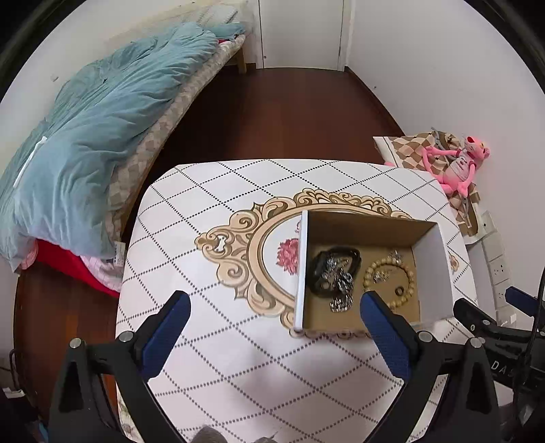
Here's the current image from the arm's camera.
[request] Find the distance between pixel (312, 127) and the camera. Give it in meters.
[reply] 1.135m
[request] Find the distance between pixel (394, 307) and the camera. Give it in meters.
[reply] 0.223m
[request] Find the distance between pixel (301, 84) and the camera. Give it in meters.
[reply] 1.478m
